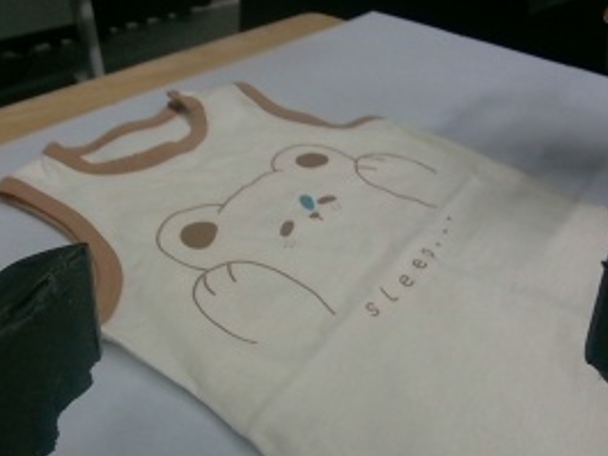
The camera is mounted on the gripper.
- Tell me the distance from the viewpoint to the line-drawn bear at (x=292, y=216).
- 0.31 m
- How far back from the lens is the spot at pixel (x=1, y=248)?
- 0.27 m
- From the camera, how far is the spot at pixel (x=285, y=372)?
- 0.22 m
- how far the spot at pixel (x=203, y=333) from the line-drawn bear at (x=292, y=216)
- 0.10 m
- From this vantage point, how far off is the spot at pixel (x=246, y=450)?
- 0.19 m
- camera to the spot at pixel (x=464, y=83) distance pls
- 0.49 m
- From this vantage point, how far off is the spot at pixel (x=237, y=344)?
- 0.23 m
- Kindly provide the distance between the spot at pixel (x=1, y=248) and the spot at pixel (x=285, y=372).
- 0.17 m
